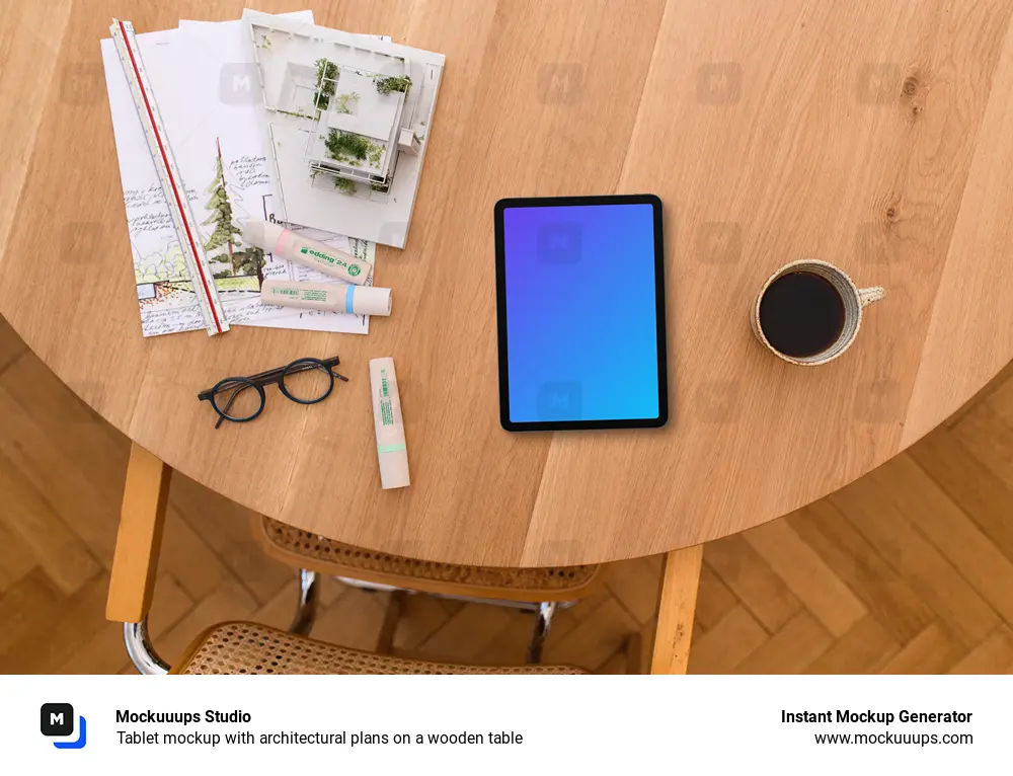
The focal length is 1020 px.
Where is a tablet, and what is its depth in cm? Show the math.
Position in the image: (580, 312)
Opposite edges: (578, 197), (585, 428)
Size in pixels = sqrt((585 - 578)^2 + (428 - 197)^2) = 231 px
True size: about 23.5 cm
Distance from the camera = focal length * true size / size in pixels = 1020 * 23.5 / 231 = 103.8 cm
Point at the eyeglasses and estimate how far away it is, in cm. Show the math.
Position in the image: (288, 382)
Opposite edges: (201, 400), (346, 378)
Size in pixels = sqrt((346 - 201)^2 + (400 - 378)^2) = 147 px
True size: about 15.1 cm
Distance from the camera = focal length * true size / size in pixels = 1020 * 15.1 / 147 = 104.8 cm
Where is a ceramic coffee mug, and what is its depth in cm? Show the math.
Position in the image: (847, 299)
Opposite edges: (754, 333), (882, 288)
Size in pixels = sqrt((882 - 754)^2 + (333 - 288)^2) = 136 px
True size: about 13.1 cm
Distance from the camera = focal length * true size / size in pixels = 1020 * 13.1 / 136 = 98.2 cm
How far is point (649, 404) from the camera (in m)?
1.031
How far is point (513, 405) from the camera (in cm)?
103.7
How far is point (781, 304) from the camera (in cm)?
100.5
